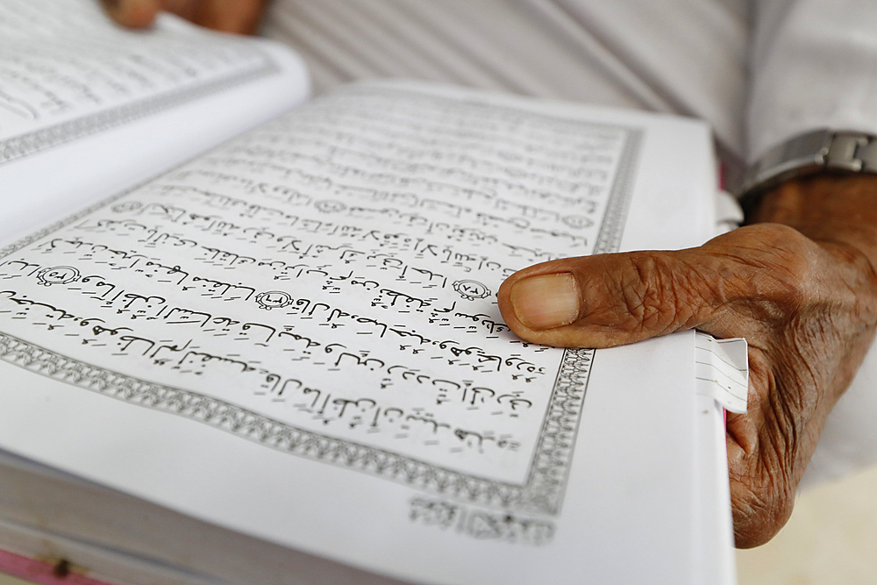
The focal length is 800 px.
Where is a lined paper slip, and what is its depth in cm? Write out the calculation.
Position in the image: (723, 370)
Edges: (706, 333), (739, 413)
Size in pixels = √((739 − 706)² + (413 − 333)²) = 87 px
Actual size ≈ 2.2 cm
Depth = focal length × actual size / size in pixels = 800 × 2.2 / 87 = 20.2 cm
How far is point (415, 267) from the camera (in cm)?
23.8
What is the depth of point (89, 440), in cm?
17.6
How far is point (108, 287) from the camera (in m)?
0.220
